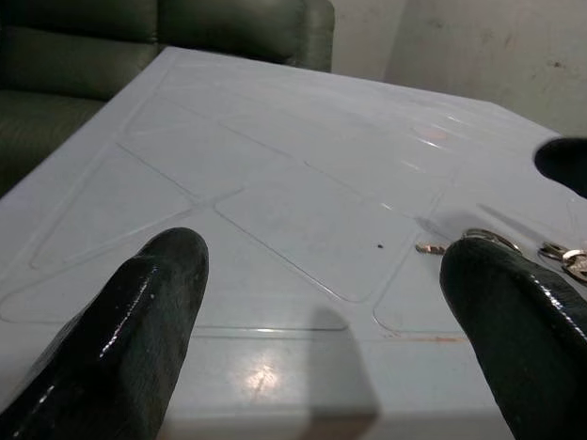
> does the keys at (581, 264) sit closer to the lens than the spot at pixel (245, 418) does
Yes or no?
No.
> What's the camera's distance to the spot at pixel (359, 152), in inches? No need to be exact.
Estimated at 15 in.
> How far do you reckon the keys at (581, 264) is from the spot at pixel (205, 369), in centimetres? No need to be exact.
It's about 25 cm.
